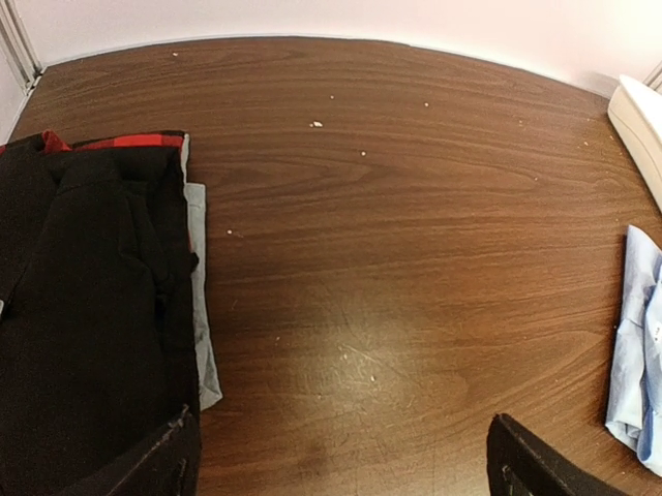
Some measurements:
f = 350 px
the black shirt located at <92, 311> horizontal side vs hand - Left.
forward reach from the jaw tips to the black shirt located at <92, 311> - 5.6 centimetres.
gripper-frame vertical shift to the black shirt located at <92, 311> - Up 0.3 centimetres.
